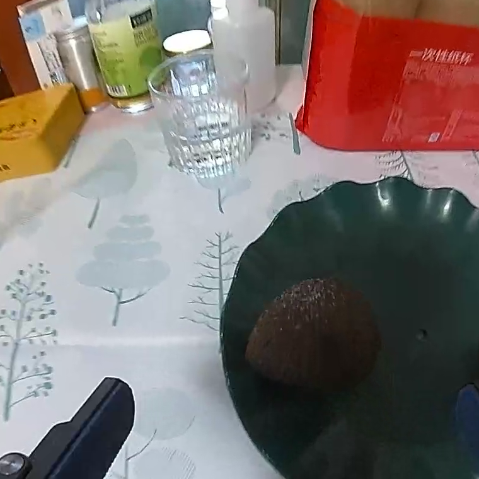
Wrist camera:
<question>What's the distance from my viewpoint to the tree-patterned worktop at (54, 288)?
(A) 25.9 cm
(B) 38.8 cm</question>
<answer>(A)</answer>
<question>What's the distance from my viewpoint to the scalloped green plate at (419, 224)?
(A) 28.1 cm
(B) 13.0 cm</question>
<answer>(A)</answer>
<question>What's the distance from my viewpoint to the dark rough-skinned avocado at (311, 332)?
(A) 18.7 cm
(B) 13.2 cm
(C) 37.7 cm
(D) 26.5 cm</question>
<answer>(A)</answer>
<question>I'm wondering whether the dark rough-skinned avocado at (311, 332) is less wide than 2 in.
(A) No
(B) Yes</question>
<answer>(A)</answer>
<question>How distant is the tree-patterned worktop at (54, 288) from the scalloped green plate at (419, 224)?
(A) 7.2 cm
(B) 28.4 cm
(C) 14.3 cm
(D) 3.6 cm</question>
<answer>(B)</answer>
